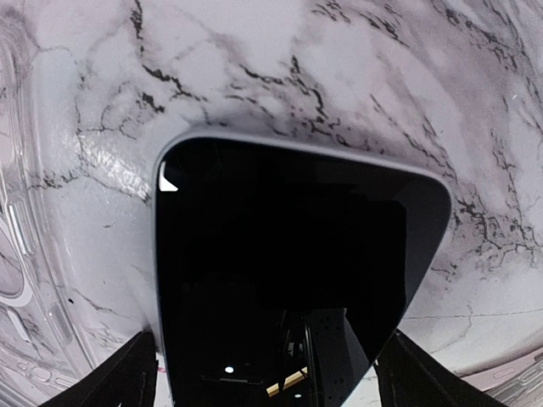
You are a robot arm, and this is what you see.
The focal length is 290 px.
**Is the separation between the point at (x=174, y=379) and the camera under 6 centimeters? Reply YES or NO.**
NO.

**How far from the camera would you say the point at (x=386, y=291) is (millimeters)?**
Around 81 millimeters.

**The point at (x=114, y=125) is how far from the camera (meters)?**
Around 0.06 meters.

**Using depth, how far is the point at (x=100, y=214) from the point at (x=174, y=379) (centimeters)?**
Around 7 centimeters.

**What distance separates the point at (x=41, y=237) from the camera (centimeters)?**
Around 8 centimeters.

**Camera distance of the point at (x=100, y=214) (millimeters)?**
Around 73 millimeters.

